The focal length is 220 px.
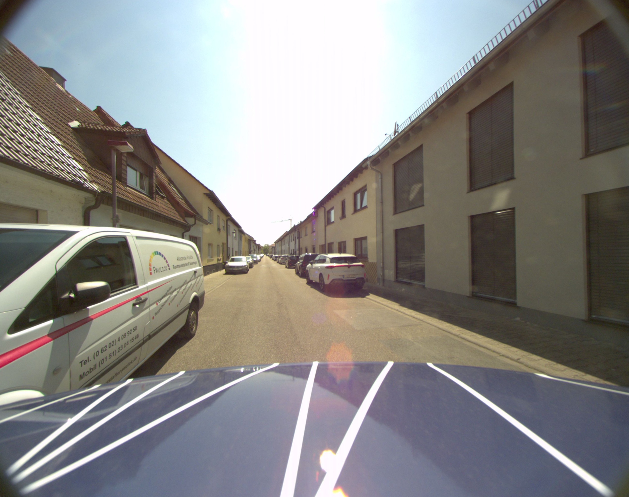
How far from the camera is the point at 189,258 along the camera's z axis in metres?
4.58

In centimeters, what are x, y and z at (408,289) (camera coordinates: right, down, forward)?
(367, 159, 861)

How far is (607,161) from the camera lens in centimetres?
360

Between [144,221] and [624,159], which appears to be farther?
[144,221]

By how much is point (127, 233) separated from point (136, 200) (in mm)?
1254

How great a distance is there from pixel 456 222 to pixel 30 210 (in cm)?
978

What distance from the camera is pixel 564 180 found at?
161 inches

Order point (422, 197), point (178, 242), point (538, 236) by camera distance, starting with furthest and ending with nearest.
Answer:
1. point (178, 242)
2. point (422, 197)
3. point (538, 236)

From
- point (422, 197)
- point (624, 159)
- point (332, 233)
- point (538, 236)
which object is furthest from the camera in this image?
point (332, 233)

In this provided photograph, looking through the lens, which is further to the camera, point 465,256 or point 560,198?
point 465,256

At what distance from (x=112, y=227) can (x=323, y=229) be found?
54.8 feet

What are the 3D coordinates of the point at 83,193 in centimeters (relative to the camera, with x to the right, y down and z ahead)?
(-527, -126, 514)

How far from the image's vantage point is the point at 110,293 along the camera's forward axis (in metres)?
2.14

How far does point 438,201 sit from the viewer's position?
7.08m

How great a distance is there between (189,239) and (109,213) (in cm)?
776

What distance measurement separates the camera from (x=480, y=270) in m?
5.90

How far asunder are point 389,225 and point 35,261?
388 inches

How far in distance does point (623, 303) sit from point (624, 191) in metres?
1.77

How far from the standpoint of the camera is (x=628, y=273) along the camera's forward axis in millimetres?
3440

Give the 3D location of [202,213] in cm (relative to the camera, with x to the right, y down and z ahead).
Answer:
(-795, -250, 1591)

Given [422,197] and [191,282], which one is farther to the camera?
[422,197]

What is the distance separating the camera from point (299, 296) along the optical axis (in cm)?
888

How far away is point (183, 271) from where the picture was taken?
13.4 ft
